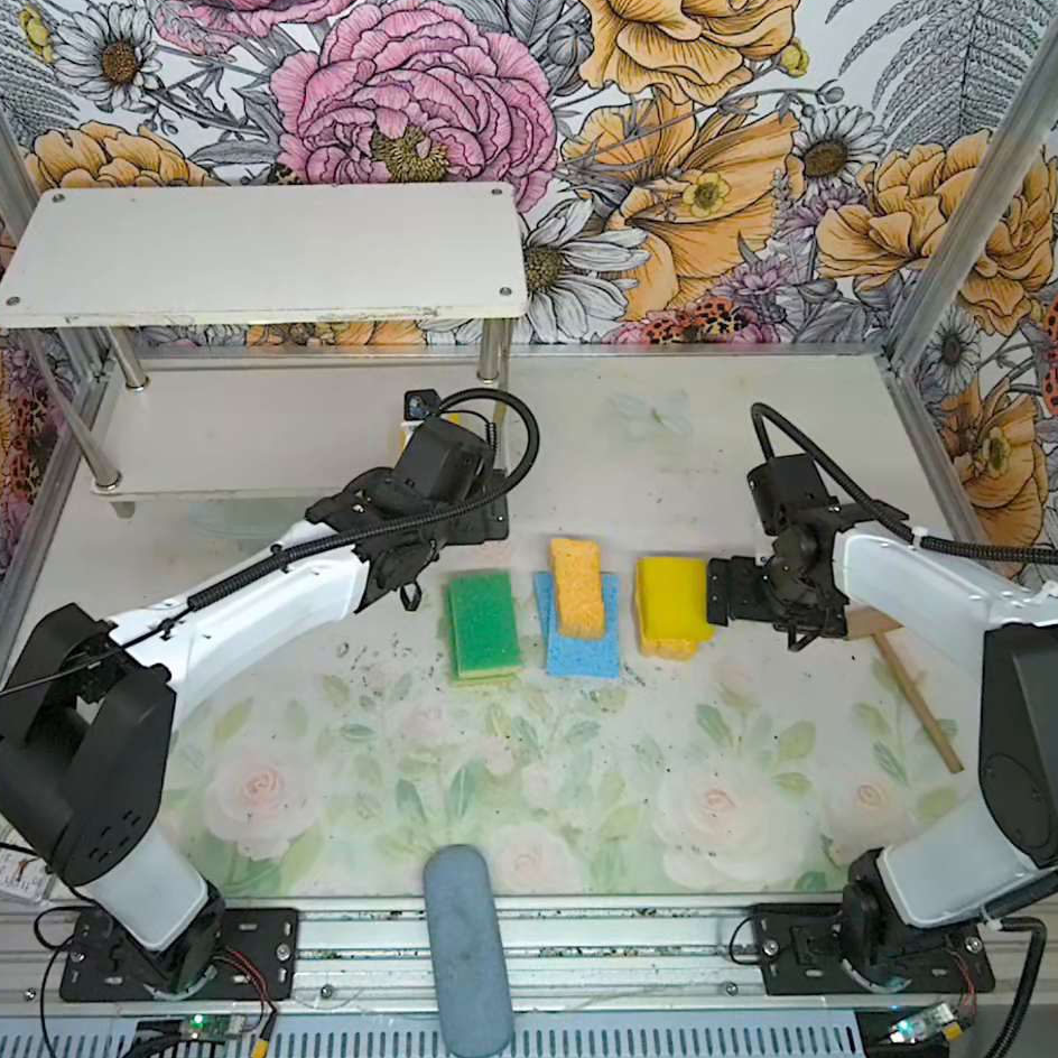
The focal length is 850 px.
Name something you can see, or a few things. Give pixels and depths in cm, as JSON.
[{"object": "grey oval pad", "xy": [458, 897], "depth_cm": 75.7}]
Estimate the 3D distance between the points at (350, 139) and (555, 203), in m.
0.274
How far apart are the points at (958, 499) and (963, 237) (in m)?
0.348
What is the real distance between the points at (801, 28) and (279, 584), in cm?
82.9
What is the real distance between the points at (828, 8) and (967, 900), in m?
0.854
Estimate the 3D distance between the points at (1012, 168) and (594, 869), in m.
0.948
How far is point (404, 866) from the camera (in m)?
0.805
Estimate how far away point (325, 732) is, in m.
0.884
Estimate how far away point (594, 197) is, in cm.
109.2
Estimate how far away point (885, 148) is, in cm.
105.1
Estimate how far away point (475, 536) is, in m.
0.801
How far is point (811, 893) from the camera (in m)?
0.789
